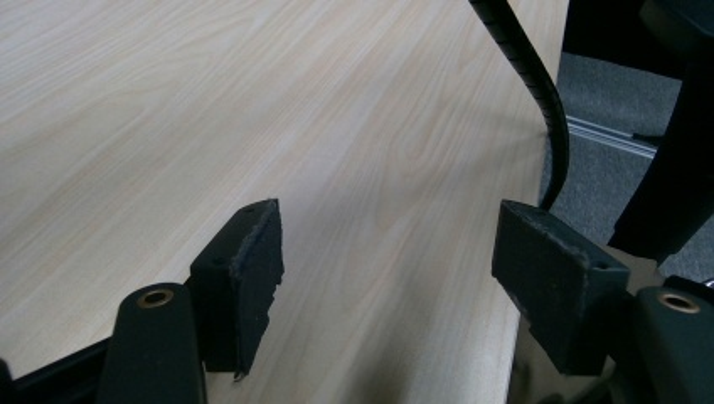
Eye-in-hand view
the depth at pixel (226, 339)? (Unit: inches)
Close to 2.8 in.
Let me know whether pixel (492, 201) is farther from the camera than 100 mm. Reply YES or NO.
YES
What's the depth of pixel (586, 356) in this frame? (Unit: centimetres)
About 7.2 cm from the camera.
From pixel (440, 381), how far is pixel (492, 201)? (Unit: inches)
They're about 3.8 in apart.
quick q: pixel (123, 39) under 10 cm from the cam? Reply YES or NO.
NO
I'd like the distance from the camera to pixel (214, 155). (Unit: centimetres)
The camera is 20.2 cm from pixel (214, 155).
